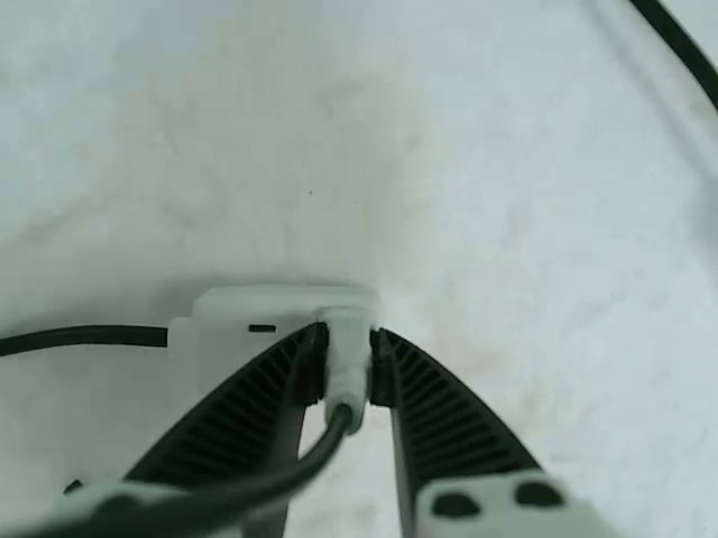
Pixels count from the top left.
From where this photo was taken, how far away is the white two-prong plug at pixel (346, 363)? A rough figure will do. Don't use digits.
Answer:
five inches
From where this photo was taken, how far away is the spot at pixel (35, 377)? A rough figure will do. Don't use digits.
Answer:
six inches
From where this photo was taken, how far away is the white socket block at pixel (252, 319)? A rough figure will do. Don't use digits.
Answer:
six inches
From where this photo was taken, how far away is the spot at pixel (715, 72)? A rough figure will do. Don't use digits.
Answer:
six inches
